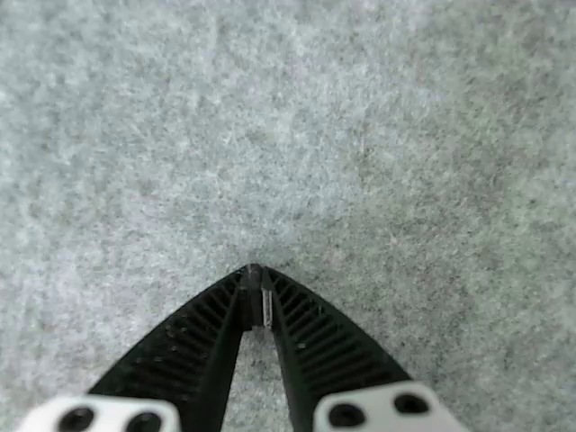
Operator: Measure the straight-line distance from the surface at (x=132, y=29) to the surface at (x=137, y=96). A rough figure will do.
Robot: 2 cm
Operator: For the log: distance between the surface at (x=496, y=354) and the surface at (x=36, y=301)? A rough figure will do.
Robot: 14 cm
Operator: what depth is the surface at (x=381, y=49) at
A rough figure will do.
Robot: 11 cm
